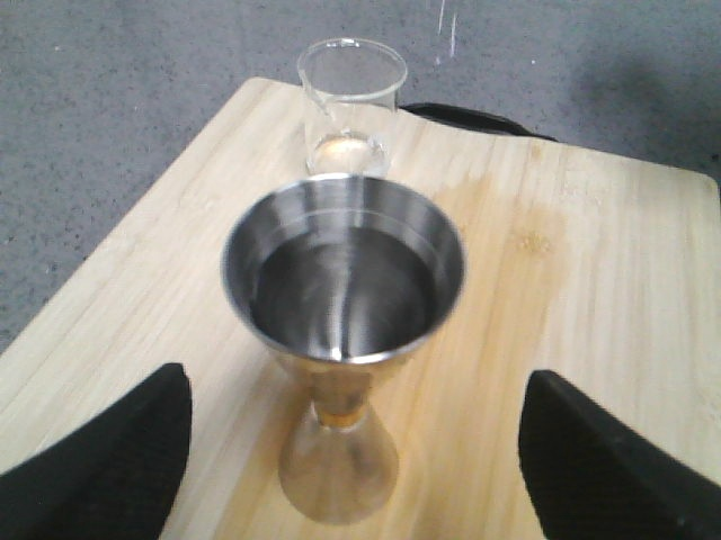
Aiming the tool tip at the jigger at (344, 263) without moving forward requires 3 millimeters left and 22 millimeters up.
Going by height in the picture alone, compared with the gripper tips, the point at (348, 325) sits higher.
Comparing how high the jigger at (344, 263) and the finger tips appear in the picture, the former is higher.
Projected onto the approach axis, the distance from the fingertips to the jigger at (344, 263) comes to 25 millimeters.
